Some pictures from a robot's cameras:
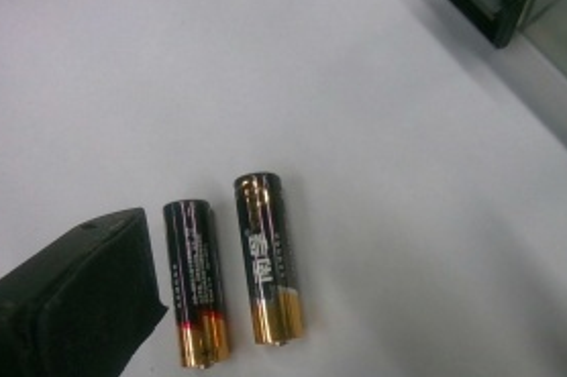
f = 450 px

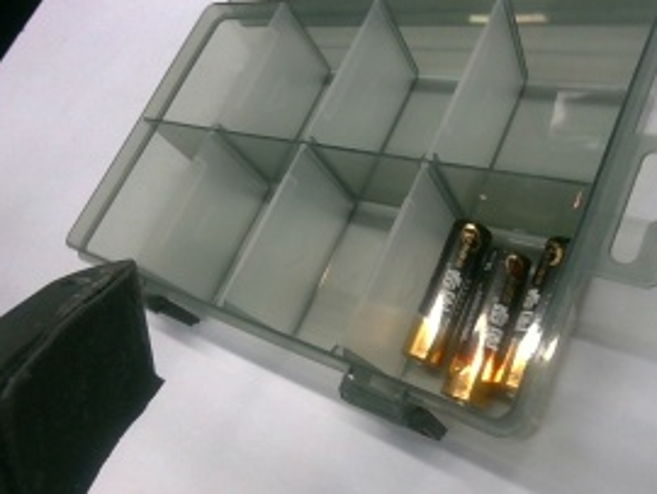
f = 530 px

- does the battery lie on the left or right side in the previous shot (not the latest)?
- left
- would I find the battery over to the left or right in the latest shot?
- right
